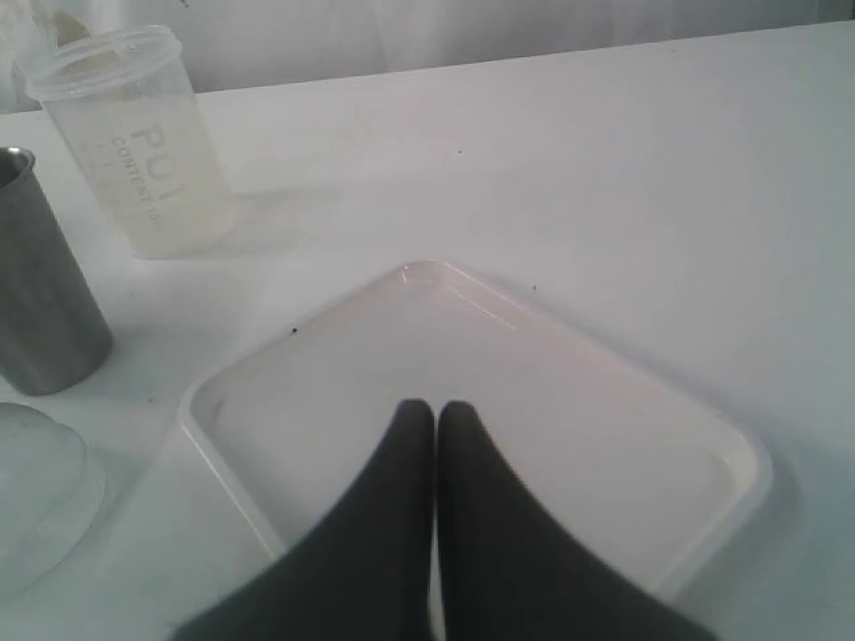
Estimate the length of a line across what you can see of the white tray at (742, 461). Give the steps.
Actual size ≈ 27.3 cm
Opposite edges: (205, 381), (768, 460)
Size in pixels = √((768 - 205)² + (460 - 381)²) = 569 px
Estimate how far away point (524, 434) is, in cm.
31.1
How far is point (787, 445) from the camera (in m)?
0.286
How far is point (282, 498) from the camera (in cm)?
30.4
